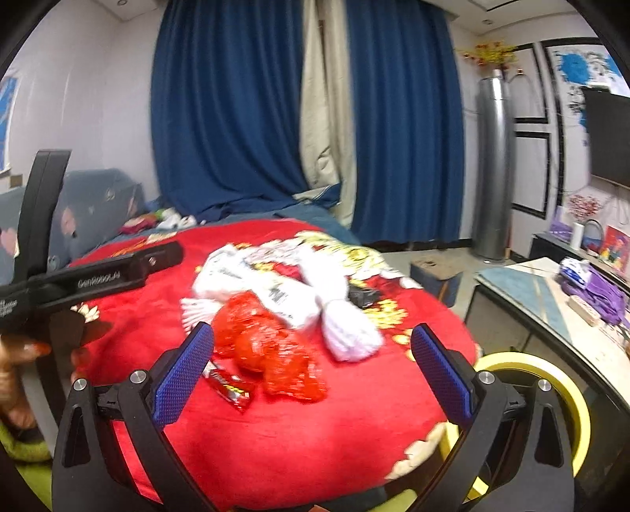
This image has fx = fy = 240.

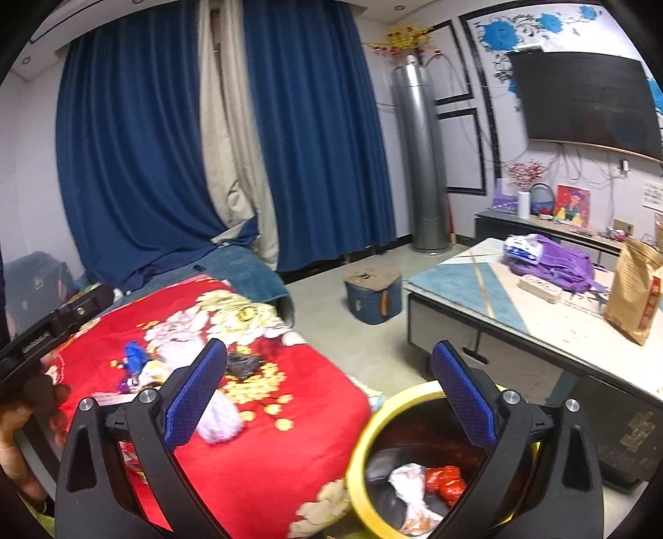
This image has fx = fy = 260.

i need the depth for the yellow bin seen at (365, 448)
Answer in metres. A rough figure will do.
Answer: 0.3 m
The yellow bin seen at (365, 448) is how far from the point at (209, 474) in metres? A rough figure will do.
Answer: 0.2 m
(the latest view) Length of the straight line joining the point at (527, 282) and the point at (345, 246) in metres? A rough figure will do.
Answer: 1.6 m
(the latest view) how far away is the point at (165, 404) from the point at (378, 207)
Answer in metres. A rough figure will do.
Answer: 2.2 m
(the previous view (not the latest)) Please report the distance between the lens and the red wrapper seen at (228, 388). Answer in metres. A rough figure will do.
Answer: 0.2 m
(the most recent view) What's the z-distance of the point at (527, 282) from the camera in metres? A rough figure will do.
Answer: 0.6 m
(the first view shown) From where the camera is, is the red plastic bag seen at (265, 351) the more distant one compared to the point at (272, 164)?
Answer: Nope
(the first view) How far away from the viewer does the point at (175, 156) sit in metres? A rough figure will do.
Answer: 1.4 m
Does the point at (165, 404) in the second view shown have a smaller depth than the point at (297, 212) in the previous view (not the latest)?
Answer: Yep
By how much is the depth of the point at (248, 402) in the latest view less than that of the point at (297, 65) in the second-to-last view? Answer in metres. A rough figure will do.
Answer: 1.1 m
